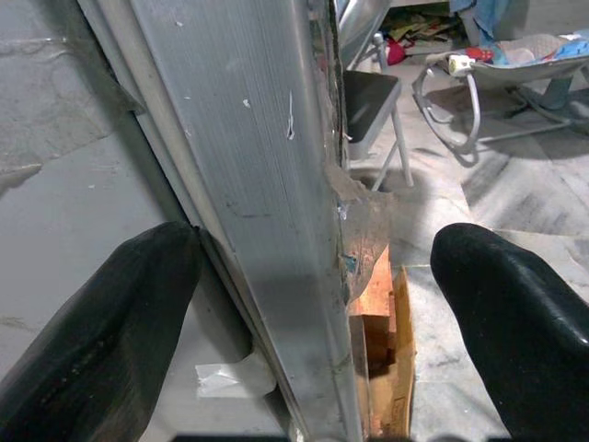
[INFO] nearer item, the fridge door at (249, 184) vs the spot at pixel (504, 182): The fridge door at (249, 184)
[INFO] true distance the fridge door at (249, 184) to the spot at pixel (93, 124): 4 centimeters
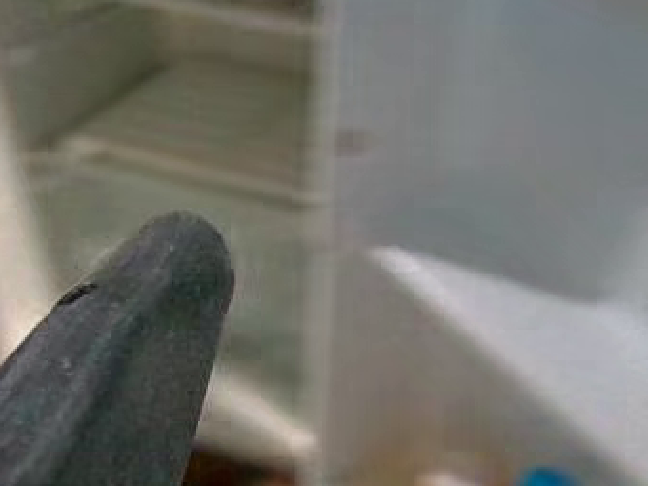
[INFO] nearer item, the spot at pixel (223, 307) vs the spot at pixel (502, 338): The spot at pixel (223, 307)
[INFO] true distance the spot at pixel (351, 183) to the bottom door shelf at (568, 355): 14 centimeters
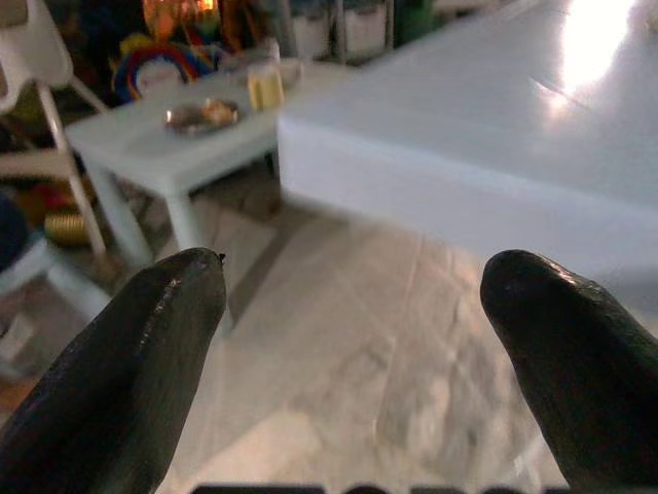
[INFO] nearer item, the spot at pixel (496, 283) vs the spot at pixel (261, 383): The spot at pixel (496, 283)
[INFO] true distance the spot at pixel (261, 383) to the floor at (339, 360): 19 centimeters
